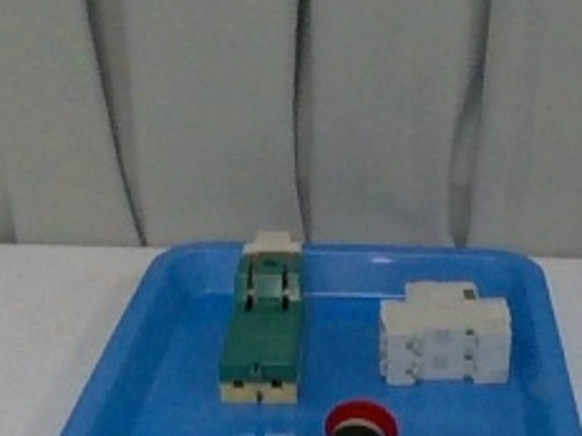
(1) Is the strip of image to the left of the white block component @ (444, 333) wider than the strip to its right?
Solution: yes
(2) Would a person facing the camera need to reach to their right to get the white block component?
Solution: no
